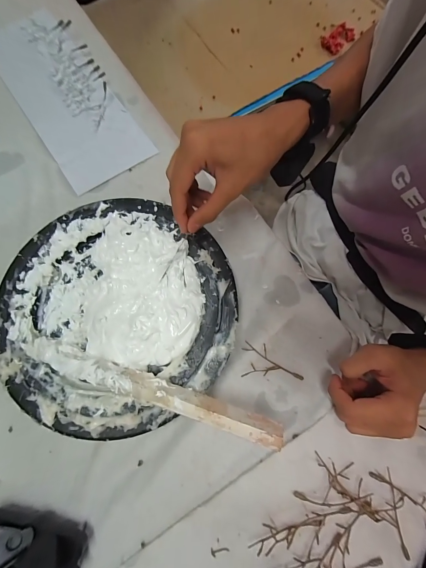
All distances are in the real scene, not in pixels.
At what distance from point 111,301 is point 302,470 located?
0.286 m

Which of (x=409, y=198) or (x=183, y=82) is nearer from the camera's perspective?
(x=409, y=198)

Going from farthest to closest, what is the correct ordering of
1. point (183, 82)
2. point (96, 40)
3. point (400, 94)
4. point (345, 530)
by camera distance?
point (183, 82)
point (96, 40)
point (345, 530)
point (400, 94)

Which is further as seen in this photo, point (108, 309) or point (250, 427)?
point (108, 309)

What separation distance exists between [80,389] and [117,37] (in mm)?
934

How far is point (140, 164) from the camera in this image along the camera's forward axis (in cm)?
41.0

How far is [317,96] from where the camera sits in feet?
0.822

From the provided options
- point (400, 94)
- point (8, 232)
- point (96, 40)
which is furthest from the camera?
point (96, 40)

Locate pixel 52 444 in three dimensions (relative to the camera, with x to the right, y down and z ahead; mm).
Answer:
(-181, 179, 294)

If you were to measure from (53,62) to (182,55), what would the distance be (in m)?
0.447

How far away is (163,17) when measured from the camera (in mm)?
783

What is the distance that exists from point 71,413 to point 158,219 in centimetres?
23.5

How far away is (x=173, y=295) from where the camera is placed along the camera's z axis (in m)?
0.303

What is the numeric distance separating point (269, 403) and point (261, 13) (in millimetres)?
1115

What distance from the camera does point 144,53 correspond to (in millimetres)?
750

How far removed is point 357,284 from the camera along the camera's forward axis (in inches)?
15.68

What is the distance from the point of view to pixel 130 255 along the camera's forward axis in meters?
0.319

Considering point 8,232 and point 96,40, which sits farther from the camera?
point 96,40

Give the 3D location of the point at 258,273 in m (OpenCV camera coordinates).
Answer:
(0.063, -0.016, 0.353)

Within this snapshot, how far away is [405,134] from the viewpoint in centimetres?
23.7

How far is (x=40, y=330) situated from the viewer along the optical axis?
305 millimetres

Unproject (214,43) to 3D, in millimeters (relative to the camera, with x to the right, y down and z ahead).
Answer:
(5, -729, 774)

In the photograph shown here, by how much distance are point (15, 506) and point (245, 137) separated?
43.8cm
